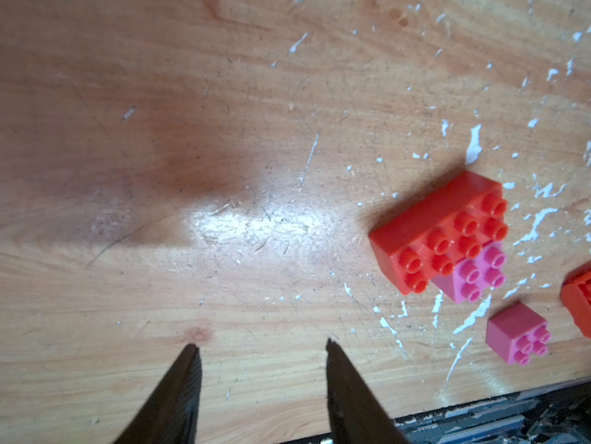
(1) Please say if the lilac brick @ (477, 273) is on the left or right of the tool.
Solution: right
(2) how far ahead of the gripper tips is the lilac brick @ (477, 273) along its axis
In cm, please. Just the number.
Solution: 5.3
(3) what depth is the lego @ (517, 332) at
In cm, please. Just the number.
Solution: 20.1
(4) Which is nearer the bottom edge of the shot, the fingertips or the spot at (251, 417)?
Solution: the spot at (251, 417)
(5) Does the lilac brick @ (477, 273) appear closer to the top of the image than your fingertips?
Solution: yes
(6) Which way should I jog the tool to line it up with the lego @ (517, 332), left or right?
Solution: right
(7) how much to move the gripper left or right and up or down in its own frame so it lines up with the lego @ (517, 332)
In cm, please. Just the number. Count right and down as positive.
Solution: (19.3, 8.4)
